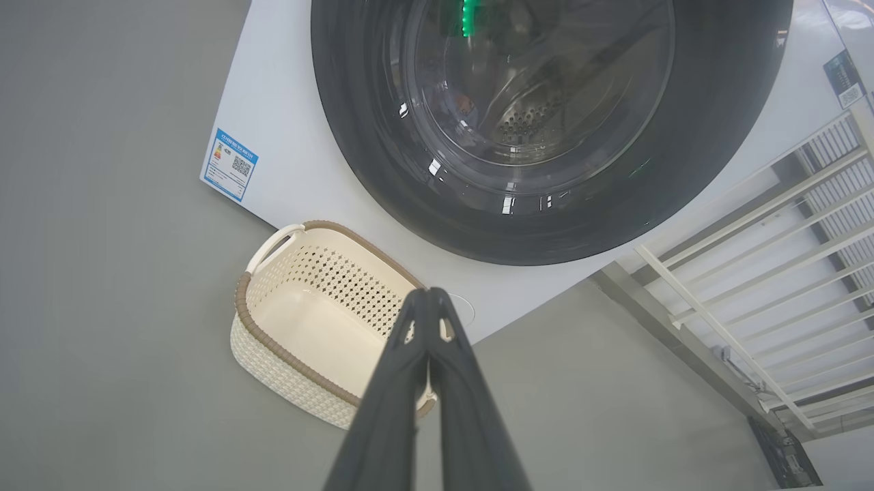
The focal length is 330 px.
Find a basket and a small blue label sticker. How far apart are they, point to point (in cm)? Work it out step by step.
Basket: pixel (323, 288), depth: about 56.0 cm
Small blue label sticker: pixel (232, 161), depth: about 49.9 cm
Offset across the image: about 23.7 cm
Depth offset = 56.0 - 49.9 = 6.1 cm
Straight-line distance = sqrt(offset across the image^2 + depth offset^2) = sqrt(23.7^2 + 6.1^2) = 24.5 cm
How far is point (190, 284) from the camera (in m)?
0.443
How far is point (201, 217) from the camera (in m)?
0.511
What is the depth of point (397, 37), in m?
0.375
